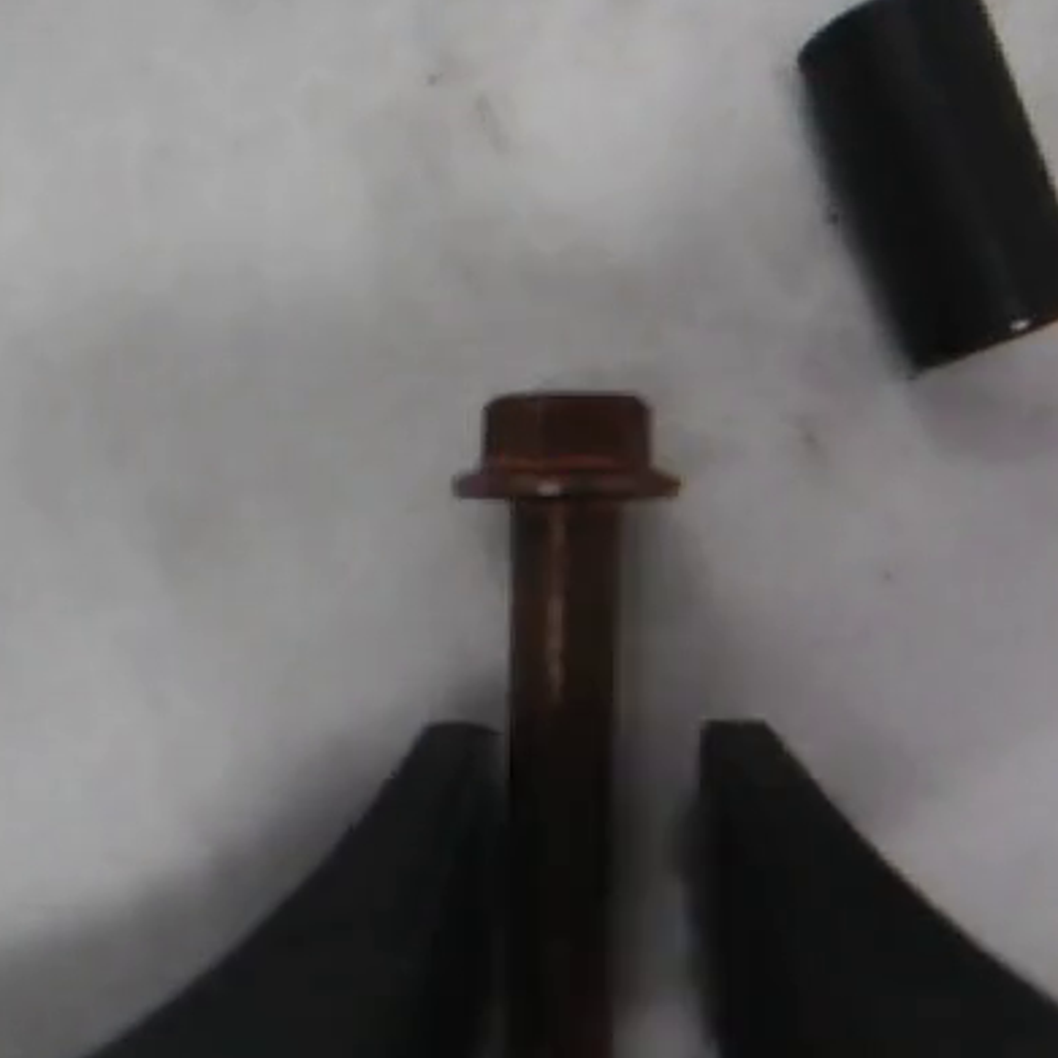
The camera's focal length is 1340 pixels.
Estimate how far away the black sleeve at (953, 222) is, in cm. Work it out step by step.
Physical size: about 3.2 cm
Endpoints: (869, 2), (1000, 344)
Size in pixels = sqrt((1000 - 869)^2 + (344 - 2)^2) = 366 px
Depth = focal length * physical size / size in pixels = 1340 * 3.2 / 366 = 11.7 cm
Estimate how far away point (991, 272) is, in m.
0.118
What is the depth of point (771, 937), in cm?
8.9
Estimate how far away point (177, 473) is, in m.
0.122
